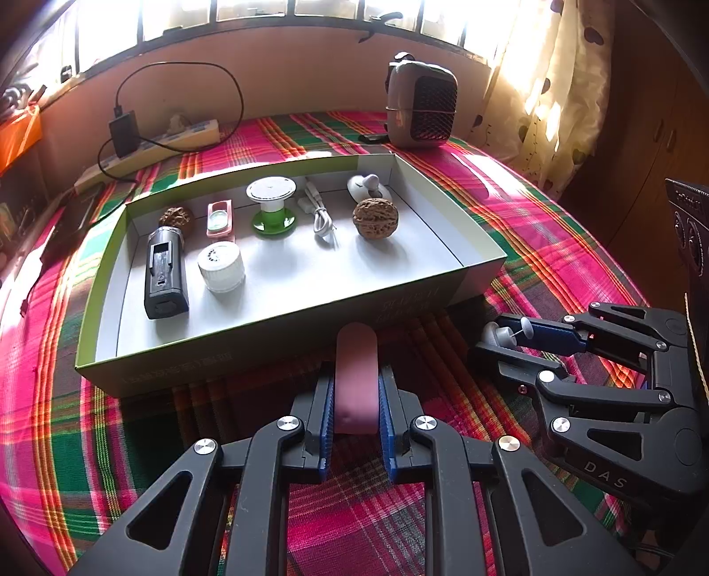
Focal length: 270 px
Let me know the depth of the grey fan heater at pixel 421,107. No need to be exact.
approx. 28 centimetres
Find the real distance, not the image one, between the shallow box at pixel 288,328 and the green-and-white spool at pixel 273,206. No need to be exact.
approx. 10 centimetres
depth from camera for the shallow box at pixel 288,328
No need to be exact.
approx. 11 centimetres
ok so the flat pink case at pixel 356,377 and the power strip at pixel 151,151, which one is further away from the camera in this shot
the power strip
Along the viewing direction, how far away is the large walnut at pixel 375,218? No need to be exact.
approx. 18 centimetres
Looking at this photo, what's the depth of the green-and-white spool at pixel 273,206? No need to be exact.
approx. 17 centimetres
